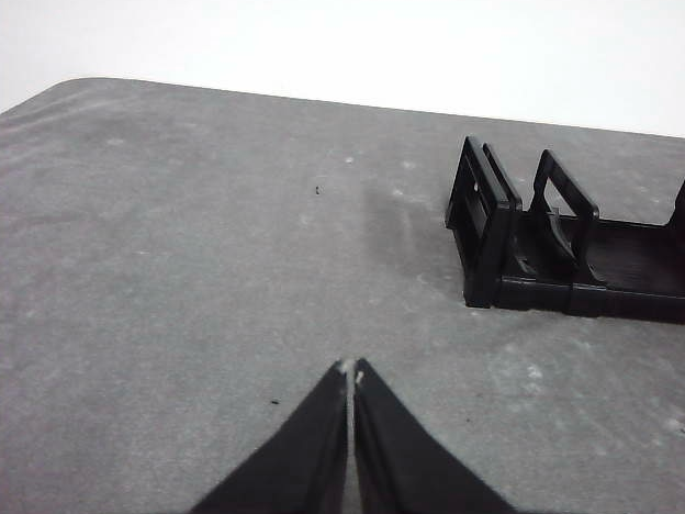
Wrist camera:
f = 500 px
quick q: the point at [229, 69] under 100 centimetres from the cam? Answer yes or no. Yes
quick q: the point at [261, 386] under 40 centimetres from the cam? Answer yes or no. Yes
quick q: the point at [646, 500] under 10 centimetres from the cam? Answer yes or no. No
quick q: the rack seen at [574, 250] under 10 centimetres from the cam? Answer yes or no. No
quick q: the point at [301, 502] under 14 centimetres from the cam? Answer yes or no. Yes
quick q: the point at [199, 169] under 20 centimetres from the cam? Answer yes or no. No
